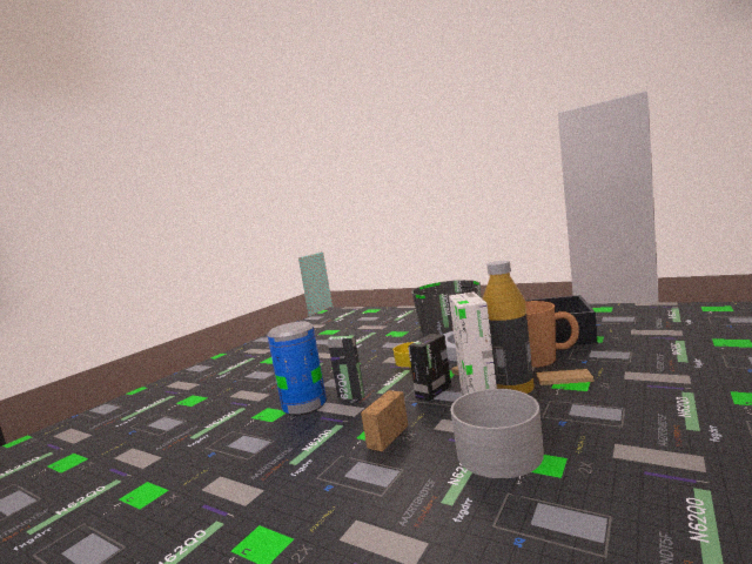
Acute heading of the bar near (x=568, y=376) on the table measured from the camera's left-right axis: 11 deg
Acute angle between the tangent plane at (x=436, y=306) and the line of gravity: 6 deg
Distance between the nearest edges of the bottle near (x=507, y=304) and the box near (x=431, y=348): 2.2 inches
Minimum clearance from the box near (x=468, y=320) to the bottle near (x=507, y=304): 0.3 inches
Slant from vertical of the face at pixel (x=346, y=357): 0 deg
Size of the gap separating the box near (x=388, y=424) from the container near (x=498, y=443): 3.0 inches
